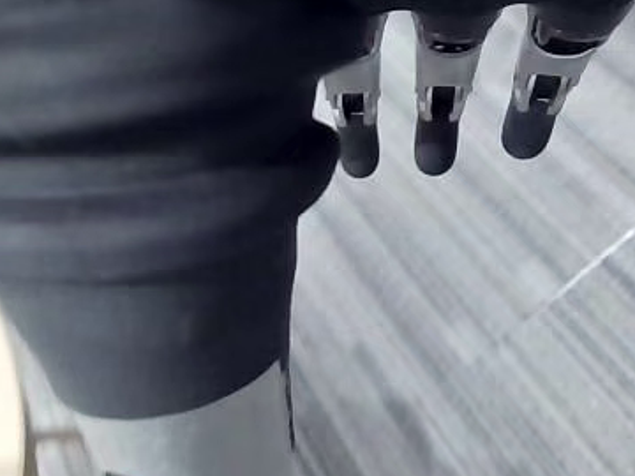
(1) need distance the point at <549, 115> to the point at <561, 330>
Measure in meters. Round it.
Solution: 0.48m
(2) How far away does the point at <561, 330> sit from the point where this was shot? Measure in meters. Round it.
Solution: 0.56m
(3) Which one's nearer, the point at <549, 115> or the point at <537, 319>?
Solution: the point at <549, 115>
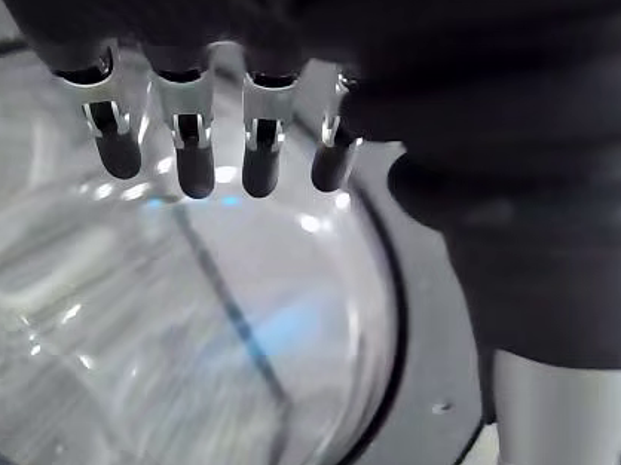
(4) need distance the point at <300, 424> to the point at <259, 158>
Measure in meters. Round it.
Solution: 0.15m
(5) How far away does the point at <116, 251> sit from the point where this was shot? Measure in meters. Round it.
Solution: 0.26m
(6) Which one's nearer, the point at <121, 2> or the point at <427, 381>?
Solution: the point at <121, 2>
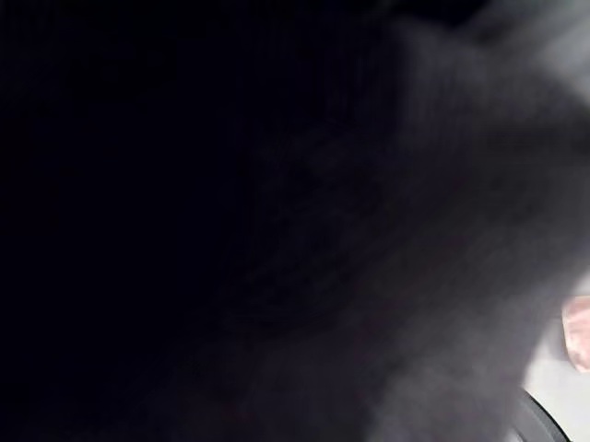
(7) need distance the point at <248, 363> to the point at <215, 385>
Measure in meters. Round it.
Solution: 0.01m
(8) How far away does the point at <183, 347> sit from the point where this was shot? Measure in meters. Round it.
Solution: 0.06m
